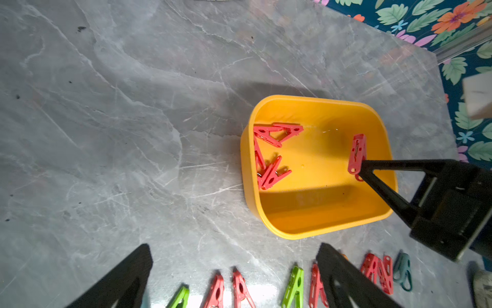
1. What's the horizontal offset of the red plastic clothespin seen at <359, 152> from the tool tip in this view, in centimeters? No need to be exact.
right by 14
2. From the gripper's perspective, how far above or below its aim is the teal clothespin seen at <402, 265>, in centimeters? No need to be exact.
down by 23
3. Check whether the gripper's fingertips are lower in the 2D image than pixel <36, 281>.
no
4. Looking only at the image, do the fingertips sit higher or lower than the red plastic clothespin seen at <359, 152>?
lower
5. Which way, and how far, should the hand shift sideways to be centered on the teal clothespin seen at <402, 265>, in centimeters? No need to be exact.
right by 31
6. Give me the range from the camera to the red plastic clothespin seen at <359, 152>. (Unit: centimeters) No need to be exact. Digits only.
19
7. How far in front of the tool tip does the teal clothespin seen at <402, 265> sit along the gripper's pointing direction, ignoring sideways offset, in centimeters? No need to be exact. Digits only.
13
